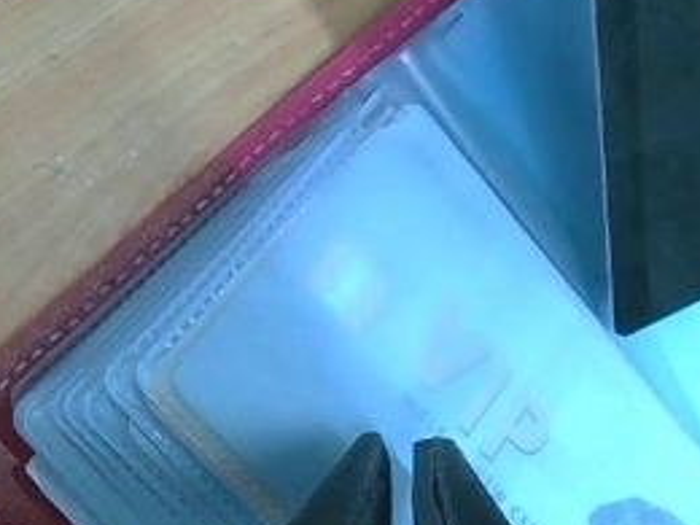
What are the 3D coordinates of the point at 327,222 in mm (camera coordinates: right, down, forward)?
(-3, -5, 150)

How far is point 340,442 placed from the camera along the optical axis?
146 millimetres

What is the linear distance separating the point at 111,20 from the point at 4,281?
38 mm

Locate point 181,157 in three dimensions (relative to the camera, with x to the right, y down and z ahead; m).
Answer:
(-0.023, -0.015, 0.164)

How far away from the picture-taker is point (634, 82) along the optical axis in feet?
0.505

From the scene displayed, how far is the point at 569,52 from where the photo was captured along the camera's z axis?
182 millimetres

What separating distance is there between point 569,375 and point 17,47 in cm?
8.9

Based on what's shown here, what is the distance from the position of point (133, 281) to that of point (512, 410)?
55 millimetres

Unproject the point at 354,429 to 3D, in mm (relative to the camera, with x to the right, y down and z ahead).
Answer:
(1, 21, 147)

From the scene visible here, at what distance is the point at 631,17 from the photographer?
0.149m

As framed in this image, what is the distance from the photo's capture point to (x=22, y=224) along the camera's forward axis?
15.5 cm

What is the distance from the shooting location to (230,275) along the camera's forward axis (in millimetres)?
141

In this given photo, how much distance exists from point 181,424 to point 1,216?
0.039 metres

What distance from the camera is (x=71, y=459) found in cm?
14.2

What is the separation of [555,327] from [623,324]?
12 millimetres

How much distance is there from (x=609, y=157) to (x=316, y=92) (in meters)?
0.043

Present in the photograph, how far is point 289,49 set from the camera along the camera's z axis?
0.566ft

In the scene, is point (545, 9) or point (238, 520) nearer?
point (238, 520)

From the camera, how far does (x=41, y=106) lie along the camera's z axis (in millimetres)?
156

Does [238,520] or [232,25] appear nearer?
[238,520]
